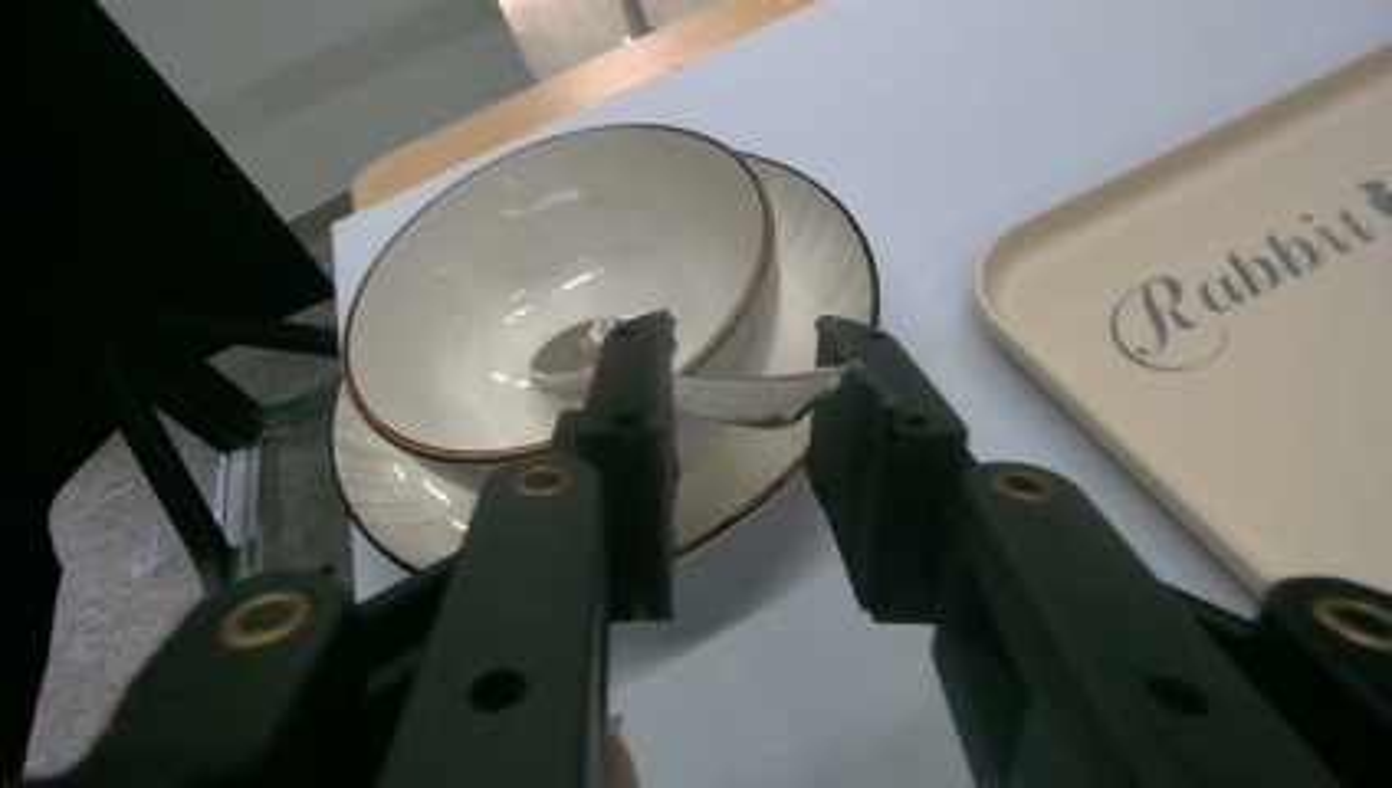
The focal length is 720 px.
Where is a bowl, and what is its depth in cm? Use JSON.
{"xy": [612, 221], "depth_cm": 22.1}
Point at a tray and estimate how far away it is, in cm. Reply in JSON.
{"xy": [1186, 293], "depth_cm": 21.2}
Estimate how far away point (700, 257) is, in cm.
20.7
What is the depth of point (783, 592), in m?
0.188
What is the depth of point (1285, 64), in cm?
26.9
